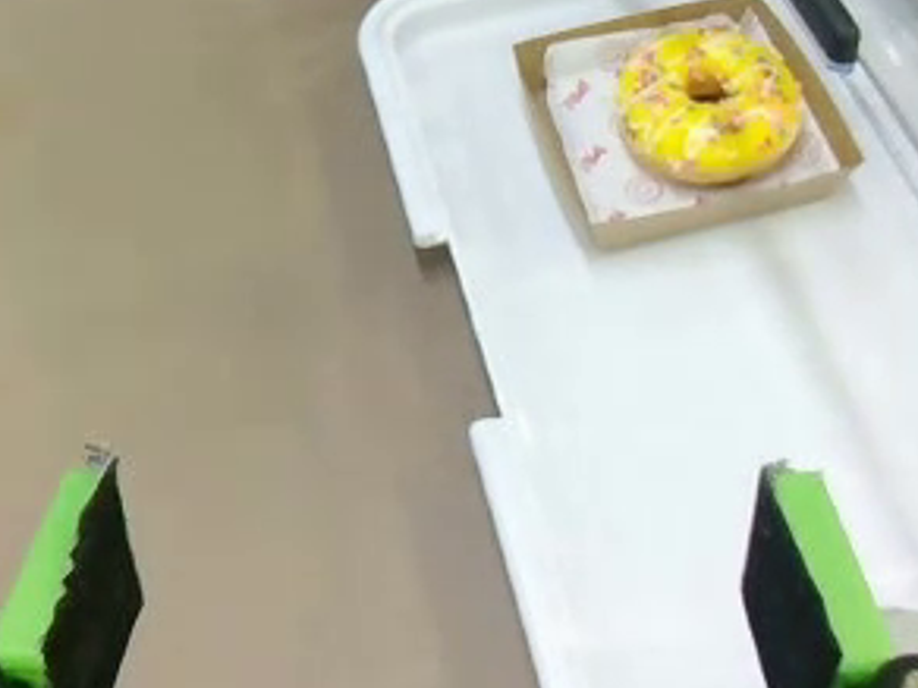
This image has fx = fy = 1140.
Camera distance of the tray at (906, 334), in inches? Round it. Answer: Roughly 19 in
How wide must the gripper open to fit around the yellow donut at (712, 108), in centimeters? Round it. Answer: Roughly 9 cm
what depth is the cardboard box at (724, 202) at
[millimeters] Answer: Roughly 528 mm
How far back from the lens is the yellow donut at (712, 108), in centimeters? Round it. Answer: Roughly 55 cm
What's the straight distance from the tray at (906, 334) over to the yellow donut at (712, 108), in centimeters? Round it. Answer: Roughly 15 cm
